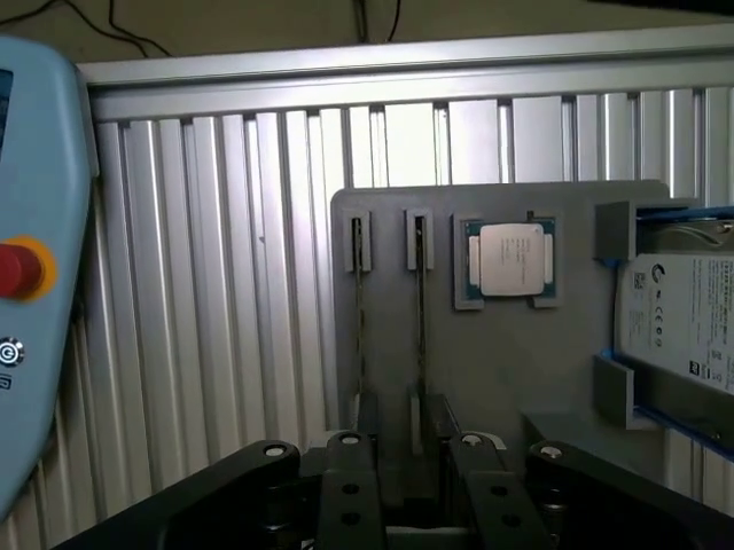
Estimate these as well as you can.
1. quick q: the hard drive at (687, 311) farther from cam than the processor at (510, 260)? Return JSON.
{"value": false}
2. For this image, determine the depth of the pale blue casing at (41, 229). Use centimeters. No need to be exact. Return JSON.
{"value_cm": 25}
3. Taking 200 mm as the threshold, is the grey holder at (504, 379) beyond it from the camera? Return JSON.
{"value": true}
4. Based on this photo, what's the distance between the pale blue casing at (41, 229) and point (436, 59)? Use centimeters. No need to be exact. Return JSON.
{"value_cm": 25}
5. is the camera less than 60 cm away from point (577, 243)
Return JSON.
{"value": true}
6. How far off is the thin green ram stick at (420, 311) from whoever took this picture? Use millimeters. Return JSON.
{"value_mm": 279}
